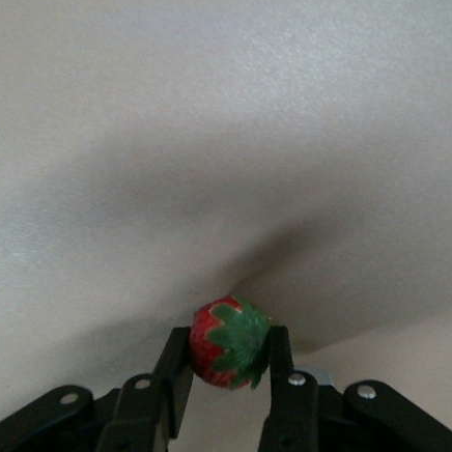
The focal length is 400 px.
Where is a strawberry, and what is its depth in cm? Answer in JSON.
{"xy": [229, 328], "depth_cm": 13.8}
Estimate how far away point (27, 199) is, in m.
0.155
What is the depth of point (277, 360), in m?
0.134
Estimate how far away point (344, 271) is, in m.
0.157
